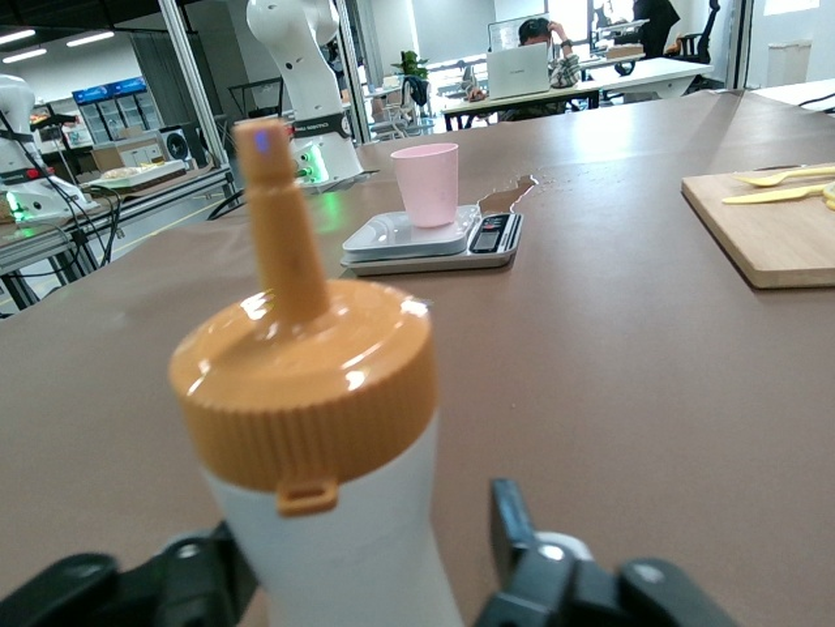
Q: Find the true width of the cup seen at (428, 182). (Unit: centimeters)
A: I'd estimate 6.5 cm.
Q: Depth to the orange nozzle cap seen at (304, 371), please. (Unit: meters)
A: About 0.093 m from the camera.
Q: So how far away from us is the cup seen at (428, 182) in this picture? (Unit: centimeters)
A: I'd estimate 55.4 cm.
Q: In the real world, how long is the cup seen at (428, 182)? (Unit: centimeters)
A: It's 10.0 cm long.
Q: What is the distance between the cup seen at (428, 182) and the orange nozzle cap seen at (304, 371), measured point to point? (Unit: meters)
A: Approximately 0.488 m.
